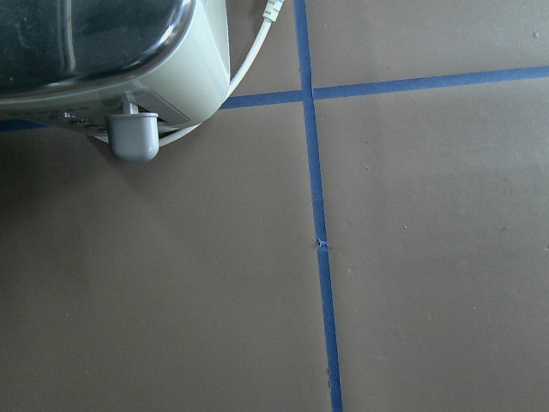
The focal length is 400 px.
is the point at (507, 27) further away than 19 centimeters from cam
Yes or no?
Yes.
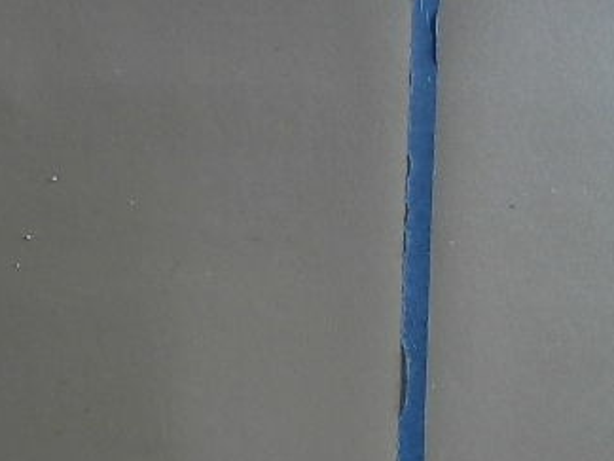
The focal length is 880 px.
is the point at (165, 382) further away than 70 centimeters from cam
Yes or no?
No.
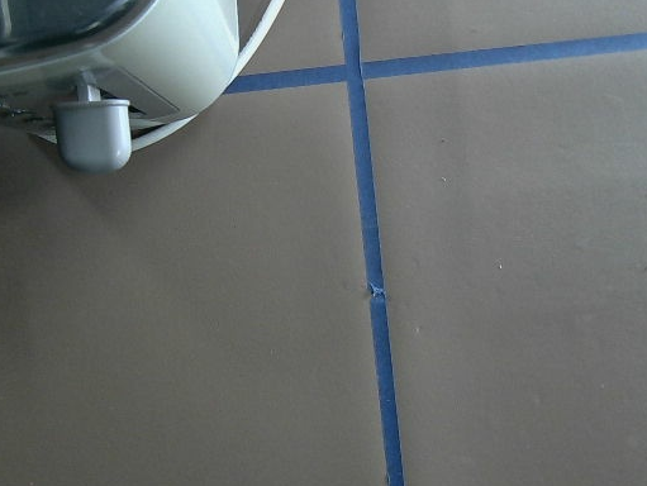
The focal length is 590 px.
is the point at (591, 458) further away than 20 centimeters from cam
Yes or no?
Yes.
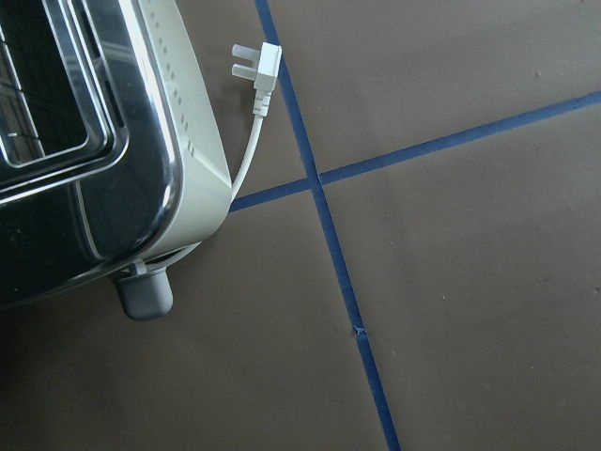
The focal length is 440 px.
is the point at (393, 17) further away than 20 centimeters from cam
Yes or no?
Yes.
